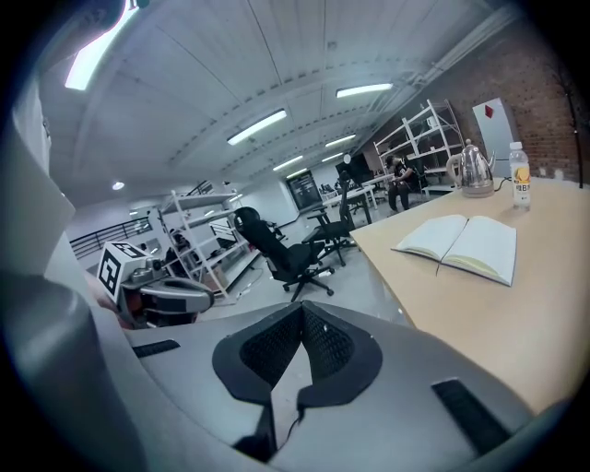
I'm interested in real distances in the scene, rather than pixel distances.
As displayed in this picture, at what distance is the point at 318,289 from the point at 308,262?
16.18 inches

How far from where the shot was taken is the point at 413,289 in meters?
0.200

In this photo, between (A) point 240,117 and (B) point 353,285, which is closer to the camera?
(B) point 353,285

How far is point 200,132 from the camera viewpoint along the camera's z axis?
5.983ft

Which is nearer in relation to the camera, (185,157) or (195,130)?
(195,130)

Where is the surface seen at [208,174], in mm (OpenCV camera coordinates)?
(-2630, -1750, 3353)

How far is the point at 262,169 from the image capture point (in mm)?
4822

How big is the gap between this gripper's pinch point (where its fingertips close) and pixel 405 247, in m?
0.331

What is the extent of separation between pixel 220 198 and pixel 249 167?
1982 mm

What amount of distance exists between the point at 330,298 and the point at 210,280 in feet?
6.624

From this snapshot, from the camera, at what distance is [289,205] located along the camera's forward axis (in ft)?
16.631

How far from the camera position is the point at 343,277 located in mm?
1497

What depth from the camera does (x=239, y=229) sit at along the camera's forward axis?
1090 mm

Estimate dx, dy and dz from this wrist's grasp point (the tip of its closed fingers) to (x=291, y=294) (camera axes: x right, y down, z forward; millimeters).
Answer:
(-106, 653, 1493)

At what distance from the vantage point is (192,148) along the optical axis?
77.84 inches

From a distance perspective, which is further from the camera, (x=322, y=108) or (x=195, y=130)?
(x=322, y=108)

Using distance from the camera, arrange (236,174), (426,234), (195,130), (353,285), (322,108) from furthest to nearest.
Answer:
1. (236,174)
2. (322,108)
3. (195,130)
4. (353,285)
5. (426,234)

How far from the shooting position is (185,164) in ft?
7.956

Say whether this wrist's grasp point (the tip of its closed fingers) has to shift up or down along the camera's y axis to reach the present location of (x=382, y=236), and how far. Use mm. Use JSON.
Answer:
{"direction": "up", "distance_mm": 52}

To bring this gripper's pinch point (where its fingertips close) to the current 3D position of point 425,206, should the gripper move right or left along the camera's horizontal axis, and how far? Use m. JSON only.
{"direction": "right", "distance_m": 0.568}

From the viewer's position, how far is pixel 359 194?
2025 millimetres

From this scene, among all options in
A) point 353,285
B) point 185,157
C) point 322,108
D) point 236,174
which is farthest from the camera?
point 236,174

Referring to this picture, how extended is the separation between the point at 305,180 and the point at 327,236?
12.336 ft

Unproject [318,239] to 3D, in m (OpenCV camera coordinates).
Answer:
(0.223, 0.041, 1.772)

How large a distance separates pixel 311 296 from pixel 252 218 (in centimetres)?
100.9

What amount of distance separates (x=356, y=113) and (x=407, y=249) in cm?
463.9

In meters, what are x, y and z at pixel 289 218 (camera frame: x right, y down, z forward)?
(-0.452, -0.639, 5.158)
